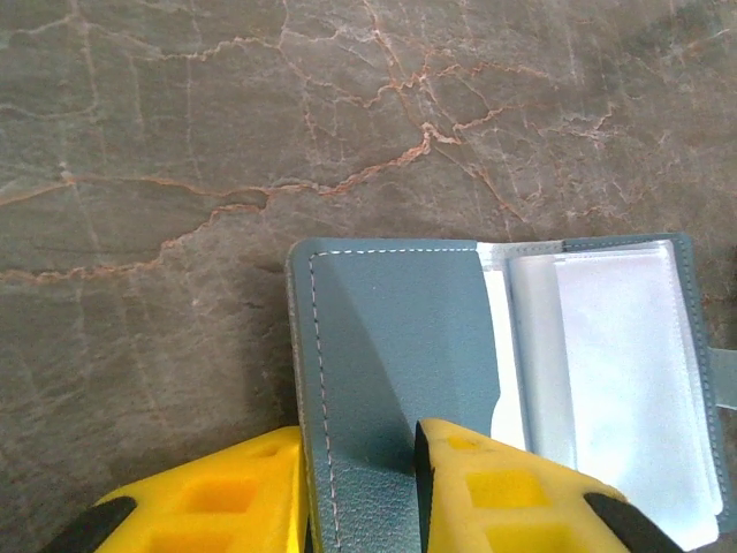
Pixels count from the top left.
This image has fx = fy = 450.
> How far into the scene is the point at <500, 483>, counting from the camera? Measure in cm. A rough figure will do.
7 cm
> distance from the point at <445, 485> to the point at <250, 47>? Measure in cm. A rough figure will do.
10 cm
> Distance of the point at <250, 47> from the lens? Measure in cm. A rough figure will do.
10 cm
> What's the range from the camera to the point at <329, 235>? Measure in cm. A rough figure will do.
11 cm
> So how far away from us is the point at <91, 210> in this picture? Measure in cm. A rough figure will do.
8 cm
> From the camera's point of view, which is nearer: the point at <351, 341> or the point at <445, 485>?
The point at <445, 485>
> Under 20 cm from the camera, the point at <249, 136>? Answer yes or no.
Yes
